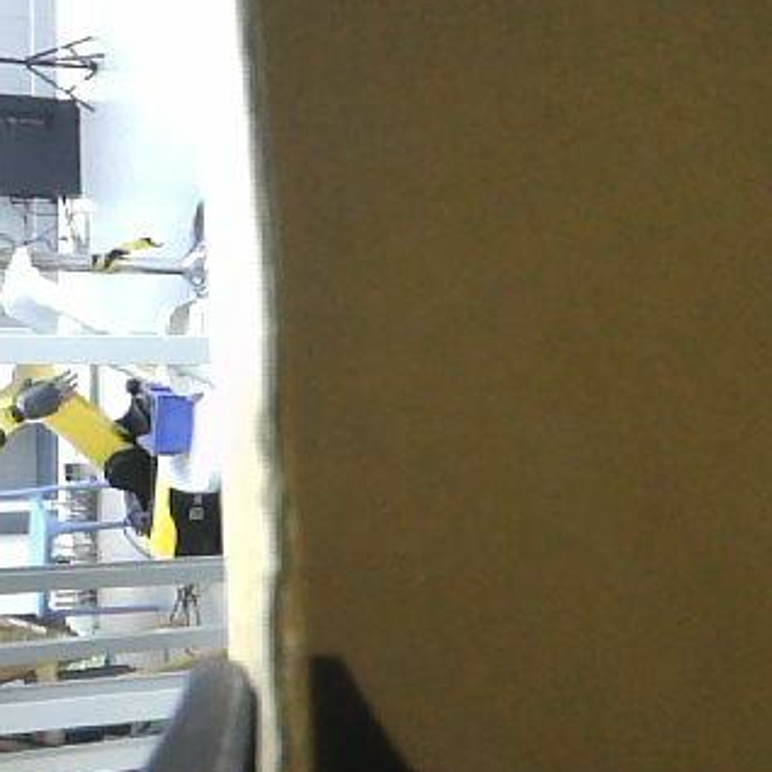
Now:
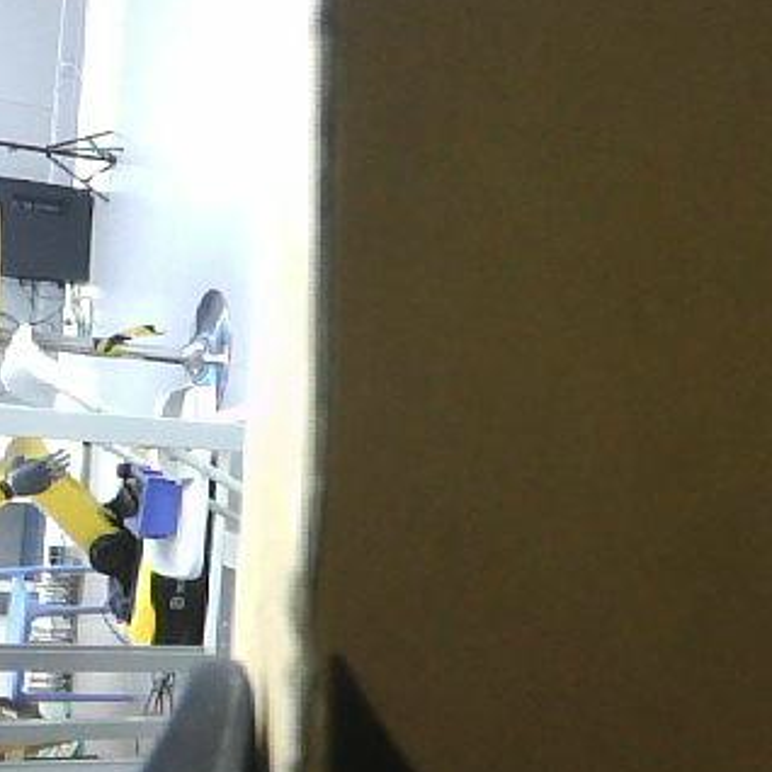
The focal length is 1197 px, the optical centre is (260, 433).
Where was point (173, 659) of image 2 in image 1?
[195, 569]
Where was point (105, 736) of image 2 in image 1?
[134, 650]
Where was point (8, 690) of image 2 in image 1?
[35, 608]
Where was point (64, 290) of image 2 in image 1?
[57, 205]
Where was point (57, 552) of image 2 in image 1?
[72, 469]
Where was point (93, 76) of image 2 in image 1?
out of view
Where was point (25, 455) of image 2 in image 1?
[32, 378]
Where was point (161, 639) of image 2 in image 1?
[182, 550]
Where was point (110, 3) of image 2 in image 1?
out of view
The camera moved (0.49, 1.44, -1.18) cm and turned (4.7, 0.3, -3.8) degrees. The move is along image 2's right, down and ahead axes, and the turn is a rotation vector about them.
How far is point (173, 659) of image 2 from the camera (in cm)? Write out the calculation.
In image 1: (195, 569)
Lens distortion: small
Without the rotation = (195, 569) rotated by (-4.7, -0.3, 3.8) degrees = (176, 665)
Shift in y = 665 − 659 = 6 px, too small to triangulate
Estimated depth ≈ 305.5 cm
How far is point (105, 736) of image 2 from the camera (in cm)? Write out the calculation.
In image 1: (134, 650)
Lens distortion: small
Without the rotation = (134, 650) rotated by (-4.7, -0.3, 3.8) degrees = (108, 744)
Shift in y = 744 − 736 = 8 px, too small to triangulate
Estimated depth ≈ 303.3 cm
